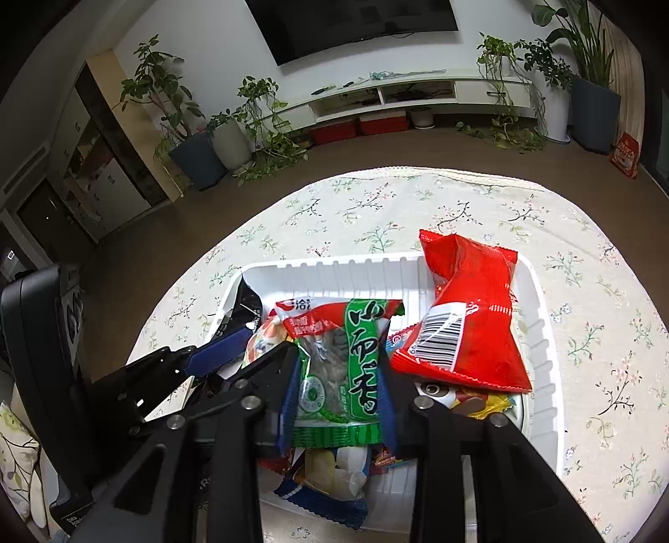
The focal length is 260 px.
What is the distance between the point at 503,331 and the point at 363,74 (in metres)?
2.166

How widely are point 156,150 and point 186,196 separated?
0.648 metres

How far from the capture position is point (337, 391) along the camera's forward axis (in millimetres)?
110

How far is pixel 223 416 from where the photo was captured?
66 millimetres

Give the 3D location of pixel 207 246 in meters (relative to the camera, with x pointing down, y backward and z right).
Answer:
(-0.266, -1.439, -0.801)

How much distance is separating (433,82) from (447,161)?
0.763m

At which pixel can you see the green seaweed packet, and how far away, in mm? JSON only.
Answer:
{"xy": [343, 368], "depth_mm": 114}

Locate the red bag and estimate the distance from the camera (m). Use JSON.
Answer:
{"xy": [472, 318], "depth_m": 0.094}

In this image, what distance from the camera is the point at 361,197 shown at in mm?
328

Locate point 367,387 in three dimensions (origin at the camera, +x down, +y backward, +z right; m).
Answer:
(0.044, -0.107, 0.014)

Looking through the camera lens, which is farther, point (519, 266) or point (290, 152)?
point (290, 152)

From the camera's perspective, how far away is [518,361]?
89mm

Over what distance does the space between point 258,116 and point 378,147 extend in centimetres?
94.6

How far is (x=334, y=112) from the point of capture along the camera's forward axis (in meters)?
1.606

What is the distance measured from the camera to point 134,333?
47.29 inches

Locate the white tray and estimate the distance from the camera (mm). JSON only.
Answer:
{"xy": [539, 334], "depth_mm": 135}

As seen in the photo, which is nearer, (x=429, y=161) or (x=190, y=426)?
(x=190, y=426)

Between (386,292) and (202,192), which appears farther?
(202,192)

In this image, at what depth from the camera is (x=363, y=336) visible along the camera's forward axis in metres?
0.116

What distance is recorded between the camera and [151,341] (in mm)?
303
